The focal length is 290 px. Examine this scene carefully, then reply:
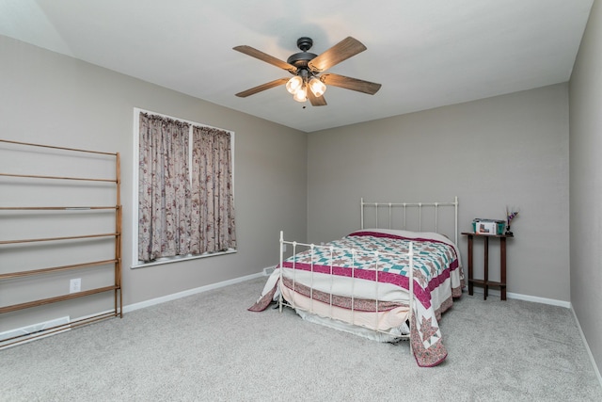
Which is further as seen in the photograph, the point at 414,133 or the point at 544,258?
the point at 414,133

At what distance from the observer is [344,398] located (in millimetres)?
1745

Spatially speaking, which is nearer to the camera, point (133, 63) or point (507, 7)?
point (507, 7)

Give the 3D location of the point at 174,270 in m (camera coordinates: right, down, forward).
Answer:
(-1.54, 0.85, 3.56)

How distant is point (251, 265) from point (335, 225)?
1.63m

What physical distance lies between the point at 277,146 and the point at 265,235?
151 centimetres

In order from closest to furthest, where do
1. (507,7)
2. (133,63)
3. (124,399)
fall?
(124,399), (507,7), (133,63)

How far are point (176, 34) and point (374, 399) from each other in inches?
118

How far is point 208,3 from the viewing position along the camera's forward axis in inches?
80.1

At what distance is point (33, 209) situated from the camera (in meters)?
2.48

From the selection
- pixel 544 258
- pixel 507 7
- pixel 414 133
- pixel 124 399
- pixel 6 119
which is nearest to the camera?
pixel 124 399

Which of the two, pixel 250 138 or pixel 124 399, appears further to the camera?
pixel 250 138

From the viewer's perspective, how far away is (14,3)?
204 centimetres

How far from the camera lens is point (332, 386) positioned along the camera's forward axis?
6.11ft

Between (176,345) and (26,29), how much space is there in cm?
281

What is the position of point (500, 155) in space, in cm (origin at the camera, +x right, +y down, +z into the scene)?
(251, -57, 368)

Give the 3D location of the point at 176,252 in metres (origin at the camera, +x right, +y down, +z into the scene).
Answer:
(-1.50, 0.62, 3.52)

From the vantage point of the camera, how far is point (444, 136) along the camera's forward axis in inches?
161

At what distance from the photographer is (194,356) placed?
2227 millimetres

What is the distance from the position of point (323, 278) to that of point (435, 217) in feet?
7.43

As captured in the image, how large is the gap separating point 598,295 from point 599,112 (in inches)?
47.3

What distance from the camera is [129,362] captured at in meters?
2.13

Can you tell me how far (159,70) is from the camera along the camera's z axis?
9.92ft
